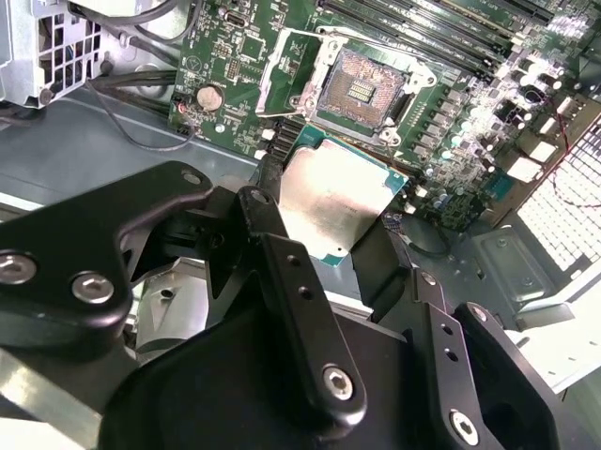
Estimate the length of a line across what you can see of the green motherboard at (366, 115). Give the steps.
Real size ≈ 32.7 cm
Opposite edges: (170, 115), (573, 115)
Size in the image = 573 - 170 = 403 px
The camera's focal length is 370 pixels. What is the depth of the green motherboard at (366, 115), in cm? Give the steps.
Depth = focal length · real size / size in the image = 370 · 32.7 / 403 = 30.0 cm
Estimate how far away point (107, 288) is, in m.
0.063
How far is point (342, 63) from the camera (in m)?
0.286
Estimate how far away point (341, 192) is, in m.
0.143
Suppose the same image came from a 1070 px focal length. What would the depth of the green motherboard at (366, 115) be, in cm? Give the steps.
Depth = focal length · real size / size in the image = 1070 · 32.7 / 403 = 86.8 cm
